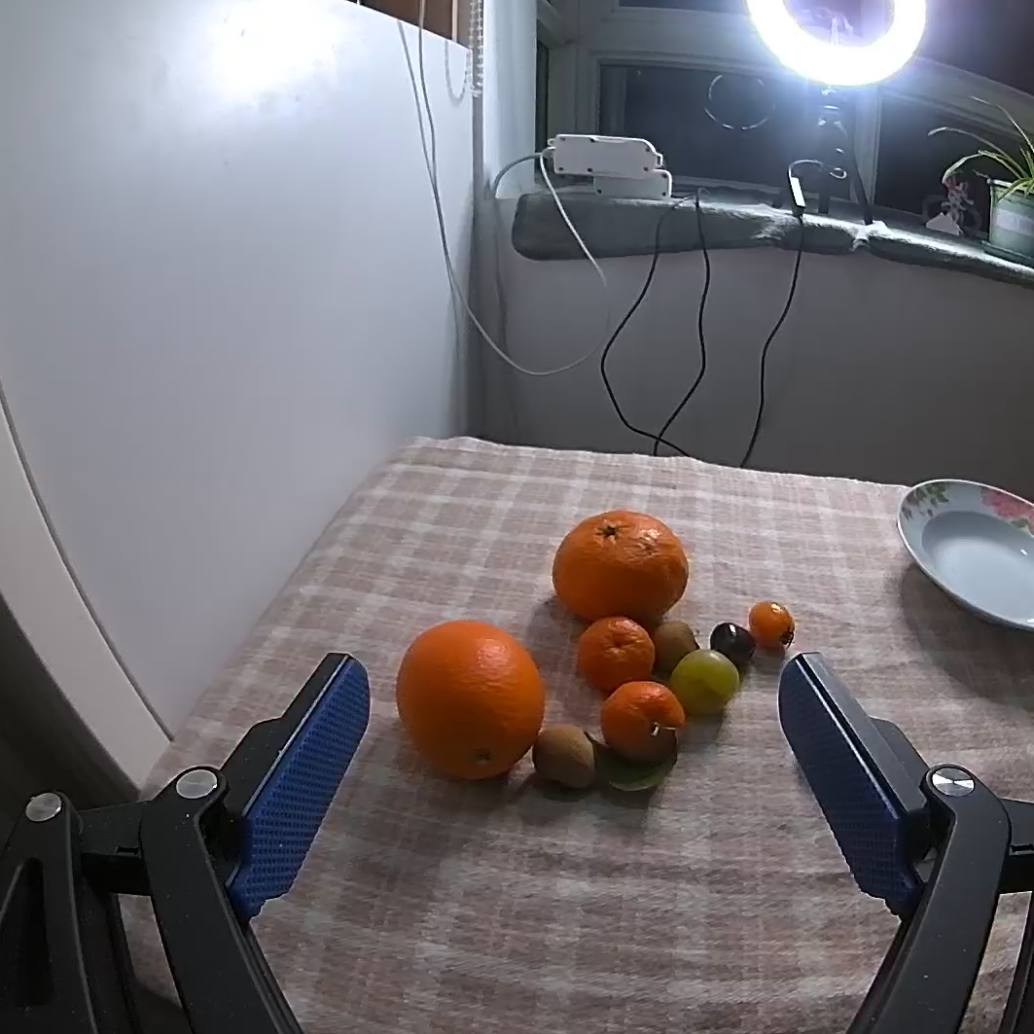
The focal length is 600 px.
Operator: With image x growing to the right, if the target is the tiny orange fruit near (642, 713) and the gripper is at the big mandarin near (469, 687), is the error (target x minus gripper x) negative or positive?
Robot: positive
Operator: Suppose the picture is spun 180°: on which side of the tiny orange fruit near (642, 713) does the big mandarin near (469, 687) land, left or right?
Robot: right
